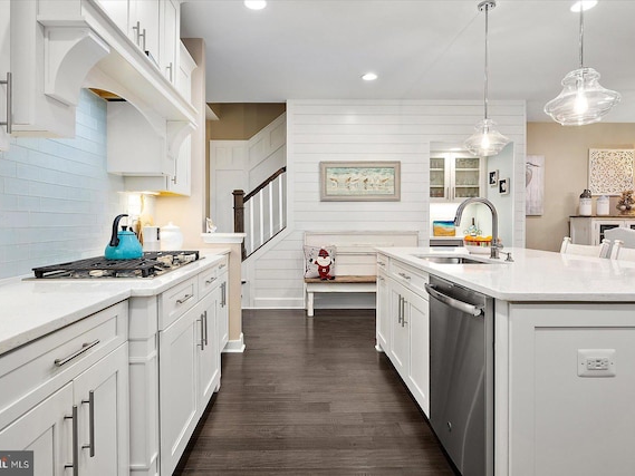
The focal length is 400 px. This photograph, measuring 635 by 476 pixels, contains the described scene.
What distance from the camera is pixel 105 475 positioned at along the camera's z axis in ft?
4.02

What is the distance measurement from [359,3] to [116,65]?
223 centimetres

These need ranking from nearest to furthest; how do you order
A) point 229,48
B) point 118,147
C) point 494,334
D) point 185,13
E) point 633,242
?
1. point 494,334
2. point 118,147
3. point 185,13
4. point 229,48
5. point 633,242

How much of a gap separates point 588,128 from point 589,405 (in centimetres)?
736

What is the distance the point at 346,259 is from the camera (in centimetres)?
575

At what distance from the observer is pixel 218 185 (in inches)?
268

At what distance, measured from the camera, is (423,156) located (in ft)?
19.1

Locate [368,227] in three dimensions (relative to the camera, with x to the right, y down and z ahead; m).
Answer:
(0.74, -0.15, 5.81)

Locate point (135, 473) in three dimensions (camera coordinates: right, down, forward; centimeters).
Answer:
(-65, 84, 143)

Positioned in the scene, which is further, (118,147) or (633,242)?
(633,242)

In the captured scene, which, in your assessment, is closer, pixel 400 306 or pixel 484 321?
pixel 484 321

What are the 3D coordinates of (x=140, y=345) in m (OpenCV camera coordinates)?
(-0.64, 0.39, 1.44)

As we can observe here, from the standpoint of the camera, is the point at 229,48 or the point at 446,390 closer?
the point at 446,390

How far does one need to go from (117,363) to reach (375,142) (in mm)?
5017

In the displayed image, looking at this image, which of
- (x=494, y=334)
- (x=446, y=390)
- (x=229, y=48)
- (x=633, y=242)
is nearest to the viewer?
(x=494, y=334)

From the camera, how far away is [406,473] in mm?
1842

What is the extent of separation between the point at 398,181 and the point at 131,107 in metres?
3.97

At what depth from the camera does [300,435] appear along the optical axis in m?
2.18

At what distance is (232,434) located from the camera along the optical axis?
219 centimetres

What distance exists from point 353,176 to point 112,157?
145 inches

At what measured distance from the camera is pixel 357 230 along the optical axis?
19.0 feet

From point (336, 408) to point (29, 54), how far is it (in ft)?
7.58

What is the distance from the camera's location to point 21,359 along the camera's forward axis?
2.78ft
